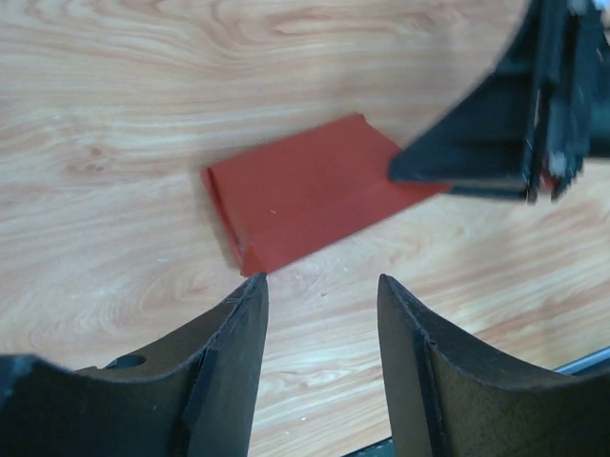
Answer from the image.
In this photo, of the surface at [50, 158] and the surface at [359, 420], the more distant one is the surface at [359, 420].
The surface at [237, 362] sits 3.7 inches from the camera.
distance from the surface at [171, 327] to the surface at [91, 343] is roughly 2.0 inches
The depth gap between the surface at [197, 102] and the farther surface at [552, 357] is 4.7 inches.
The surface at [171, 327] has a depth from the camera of 11.9 inches.
